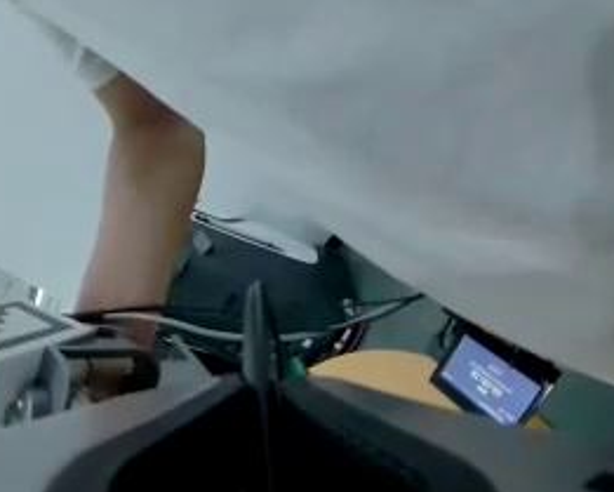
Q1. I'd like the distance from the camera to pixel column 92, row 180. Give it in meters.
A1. Estimated at 1.922 m.

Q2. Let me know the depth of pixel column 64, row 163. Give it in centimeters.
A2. The depth is 184.2 cm.

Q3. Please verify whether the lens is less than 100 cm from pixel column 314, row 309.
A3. No

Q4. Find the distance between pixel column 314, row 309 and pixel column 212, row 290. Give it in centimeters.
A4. About 51.9 cm.

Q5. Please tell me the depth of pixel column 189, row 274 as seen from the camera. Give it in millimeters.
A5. I'd say 1471 mm.

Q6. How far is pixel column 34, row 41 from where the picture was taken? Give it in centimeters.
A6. Approximately 140.1 cm.

